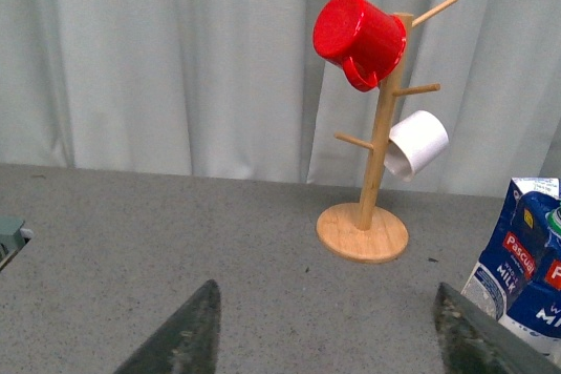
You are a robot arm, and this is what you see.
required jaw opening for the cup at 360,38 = 6.6 cm
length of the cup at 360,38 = 9.4 cm
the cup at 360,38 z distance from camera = 39.5 cm
